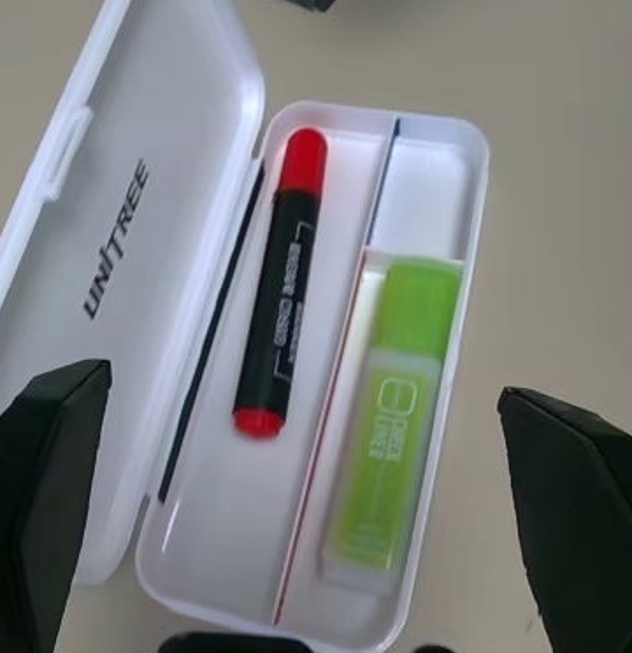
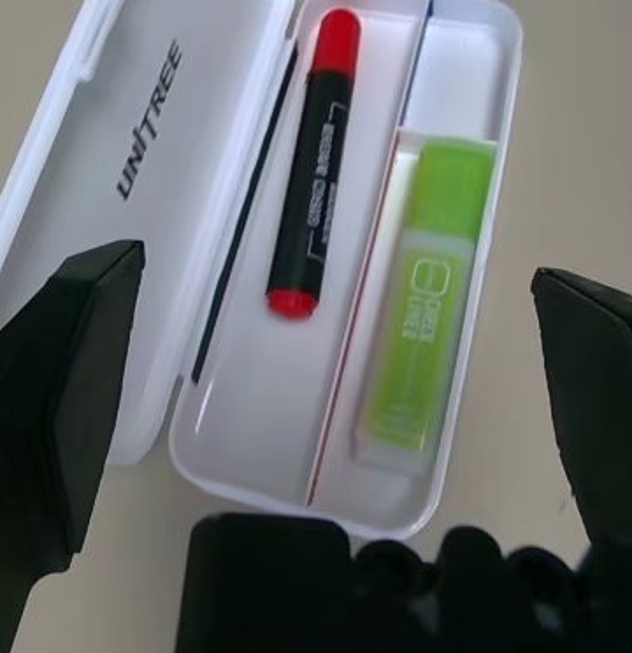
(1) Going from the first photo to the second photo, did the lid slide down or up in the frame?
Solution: Up
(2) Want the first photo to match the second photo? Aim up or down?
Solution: Down
